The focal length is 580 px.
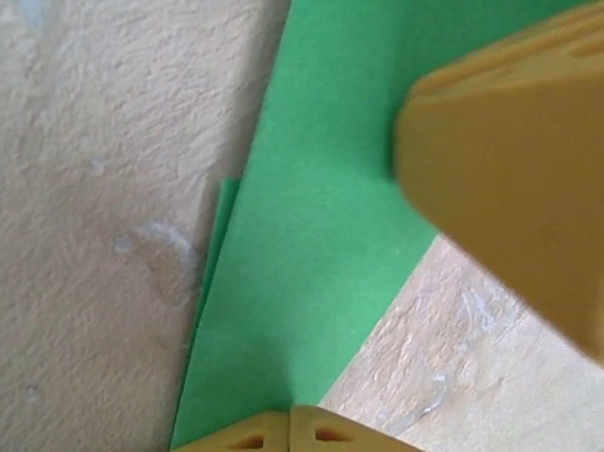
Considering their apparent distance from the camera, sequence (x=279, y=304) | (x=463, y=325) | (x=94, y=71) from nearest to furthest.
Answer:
(x=94, y=71)
(x=279, y=304)
(x=463, y=325)

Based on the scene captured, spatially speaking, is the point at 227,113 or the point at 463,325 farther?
the point at 463,325

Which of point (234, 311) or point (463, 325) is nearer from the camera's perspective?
point (234, 311)

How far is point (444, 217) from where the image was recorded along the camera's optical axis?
0.258 feet

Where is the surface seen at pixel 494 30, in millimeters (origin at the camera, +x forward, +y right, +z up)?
(91, 30, 31)

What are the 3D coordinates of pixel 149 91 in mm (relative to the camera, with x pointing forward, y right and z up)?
(65, -18, 15)

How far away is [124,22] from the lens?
0.201ft

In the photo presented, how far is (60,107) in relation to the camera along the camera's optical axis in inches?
2.37

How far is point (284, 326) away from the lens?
0.085 meters

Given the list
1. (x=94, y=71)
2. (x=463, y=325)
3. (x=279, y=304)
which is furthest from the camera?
(x=463, y=325)

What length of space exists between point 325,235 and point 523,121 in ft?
0.105

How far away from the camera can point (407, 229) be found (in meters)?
0.094

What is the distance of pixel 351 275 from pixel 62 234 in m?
0.044

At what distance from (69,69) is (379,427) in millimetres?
85

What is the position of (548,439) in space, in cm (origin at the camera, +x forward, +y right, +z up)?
(15.7, 6.7, -5.8)

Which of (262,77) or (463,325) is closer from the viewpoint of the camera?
(262,77)

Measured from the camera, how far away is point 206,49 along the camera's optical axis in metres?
0.068

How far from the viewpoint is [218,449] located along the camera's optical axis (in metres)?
0.076

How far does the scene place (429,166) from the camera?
0.259 feet

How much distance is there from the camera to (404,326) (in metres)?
0.106

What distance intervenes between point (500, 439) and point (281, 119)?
0.106m
